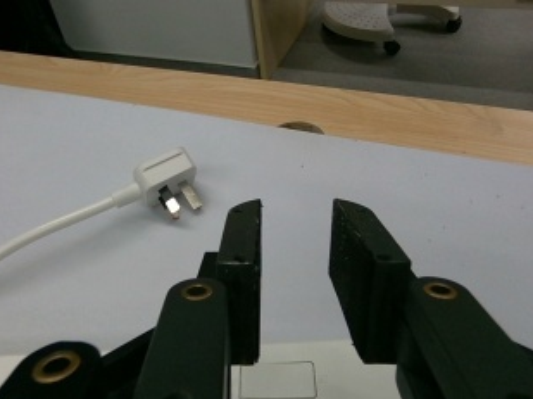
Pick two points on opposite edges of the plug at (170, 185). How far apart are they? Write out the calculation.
True size ≈ 3.4 cm
Edge pixels: (143, 198), (193, 175)
Size in the image = sqrt((193 - 143)^2 + (198 - 175)^2) = 55 px
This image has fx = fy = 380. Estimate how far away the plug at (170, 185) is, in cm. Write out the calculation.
Depth = focal length * true size / size in the image = 380 * 3.4 / 55 = 23.5 cm
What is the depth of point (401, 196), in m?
0.239
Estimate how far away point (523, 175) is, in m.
0.240
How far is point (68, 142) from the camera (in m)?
0.315
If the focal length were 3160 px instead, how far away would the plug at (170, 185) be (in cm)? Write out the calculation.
Depth = focal length * true size / size in the image = 3160 * 3.4 / 55 = 195.3 cm
